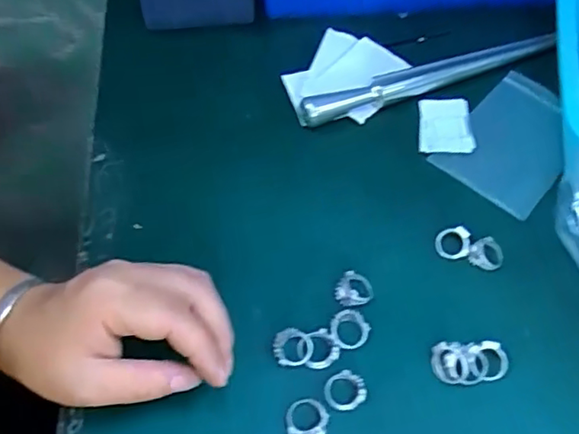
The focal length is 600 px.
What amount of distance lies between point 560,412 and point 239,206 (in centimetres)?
23.8

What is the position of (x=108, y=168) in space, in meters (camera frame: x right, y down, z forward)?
(-0.127, -0.034, 0.424)

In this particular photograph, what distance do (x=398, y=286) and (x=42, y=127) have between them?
4.229ft

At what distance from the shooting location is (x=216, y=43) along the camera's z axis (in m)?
0.494

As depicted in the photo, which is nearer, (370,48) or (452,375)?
(452,375)

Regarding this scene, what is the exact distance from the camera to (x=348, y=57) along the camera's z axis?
471 millimetres

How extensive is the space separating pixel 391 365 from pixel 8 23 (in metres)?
1.700

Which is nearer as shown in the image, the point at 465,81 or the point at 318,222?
the point at 318,222

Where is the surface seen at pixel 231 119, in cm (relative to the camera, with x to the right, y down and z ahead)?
(-4.4, -7.4, 45.7)

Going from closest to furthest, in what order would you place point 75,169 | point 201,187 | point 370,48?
1. point 201,187
2. point 370,48
3. point 75,169

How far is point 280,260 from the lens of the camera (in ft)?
1.279

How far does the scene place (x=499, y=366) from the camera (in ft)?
1.137

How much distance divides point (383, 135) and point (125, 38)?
0.736ft

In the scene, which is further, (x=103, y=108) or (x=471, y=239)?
(x=103, y=108)

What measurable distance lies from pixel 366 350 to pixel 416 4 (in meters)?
0.312

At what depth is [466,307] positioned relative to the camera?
37.0 cm

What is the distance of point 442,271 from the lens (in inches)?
15.12

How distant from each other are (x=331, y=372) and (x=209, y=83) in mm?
246

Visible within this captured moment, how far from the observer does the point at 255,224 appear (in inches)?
16.11

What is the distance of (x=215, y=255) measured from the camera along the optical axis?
1.303 feet

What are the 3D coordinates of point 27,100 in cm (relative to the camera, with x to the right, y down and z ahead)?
(-71.7, -32.0, 166.4)

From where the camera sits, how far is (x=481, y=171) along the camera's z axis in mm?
424

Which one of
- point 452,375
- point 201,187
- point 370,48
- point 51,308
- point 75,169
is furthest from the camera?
point 75,169
